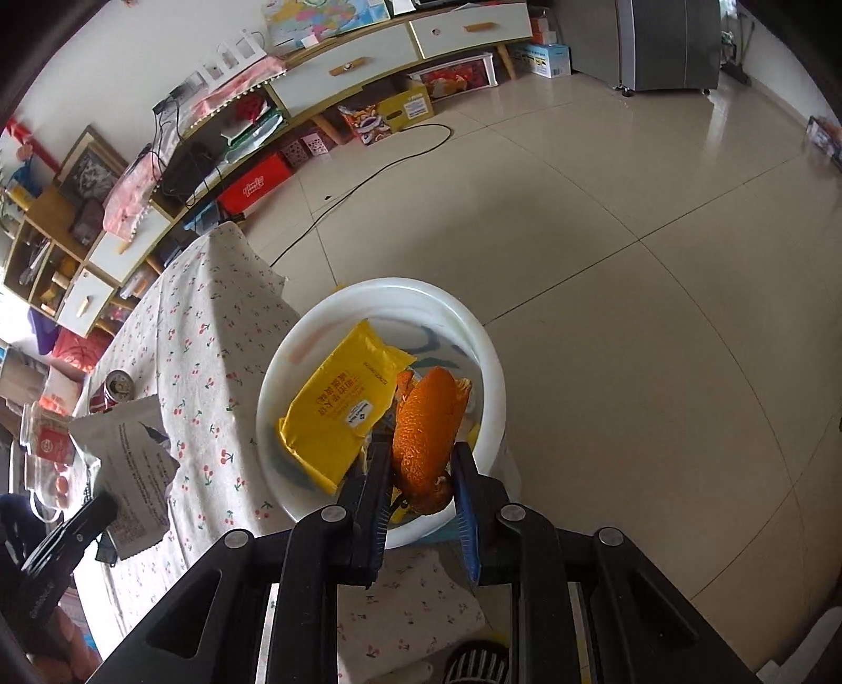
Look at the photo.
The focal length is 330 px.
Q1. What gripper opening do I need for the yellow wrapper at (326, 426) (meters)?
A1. My estimate is 0.060 meters.

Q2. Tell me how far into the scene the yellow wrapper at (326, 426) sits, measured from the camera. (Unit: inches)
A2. About 9.2 inches from the camera.

